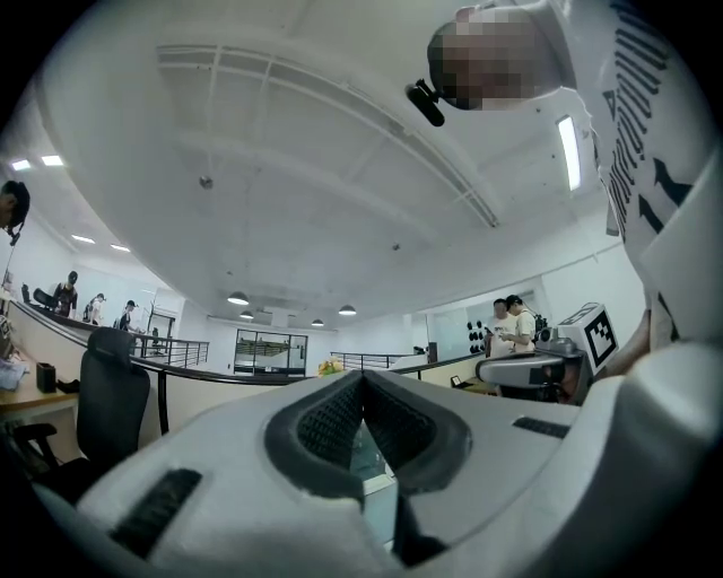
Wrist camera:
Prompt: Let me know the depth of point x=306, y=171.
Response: about 86.4 in

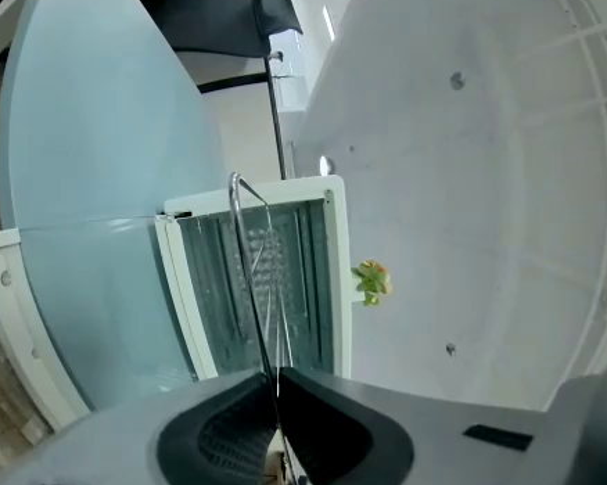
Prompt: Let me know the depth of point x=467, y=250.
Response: about 105.0 in

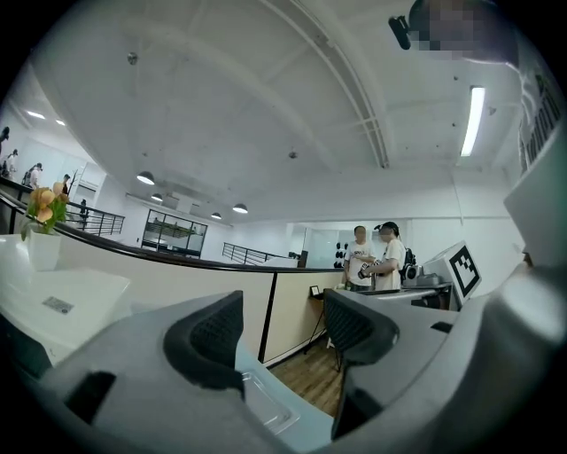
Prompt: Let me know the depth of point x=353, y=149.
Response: about 99.7 in

